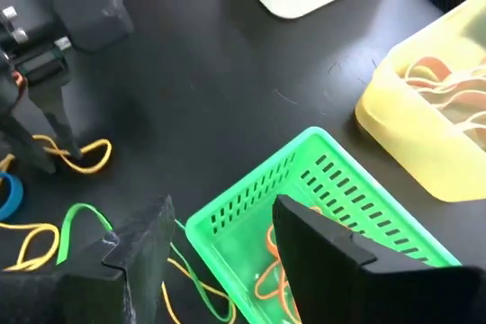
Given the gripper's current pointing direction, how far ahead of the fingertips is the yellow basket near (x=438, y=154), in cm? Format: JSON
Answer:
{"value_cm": 9.6}
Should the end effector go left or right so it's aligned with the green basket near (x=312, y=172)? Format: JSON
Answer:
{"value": "right"}
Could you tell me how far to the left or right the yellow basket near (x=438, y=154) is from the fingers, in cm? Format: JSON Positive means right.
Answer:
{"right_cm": 15.7}
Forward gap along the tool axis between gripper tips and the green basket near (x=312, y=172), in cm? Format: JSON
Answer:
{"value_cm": 10.0}
